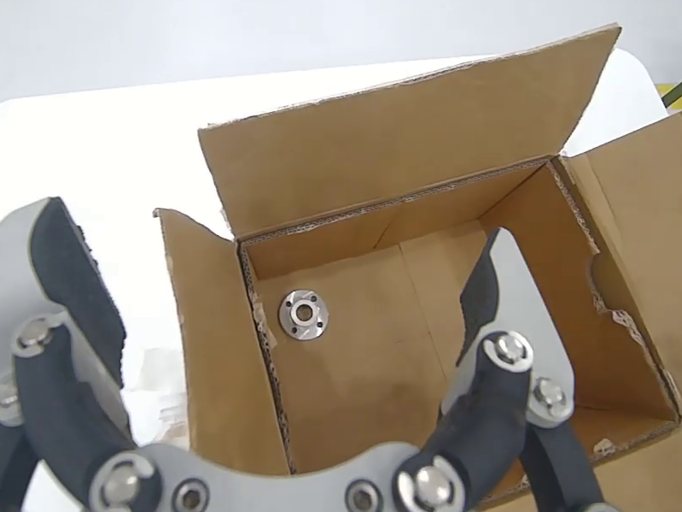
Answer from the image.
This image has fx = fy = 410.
Q: open gripper how much for the small metal flange @ <301, 314> (m)?
A: 0.057m
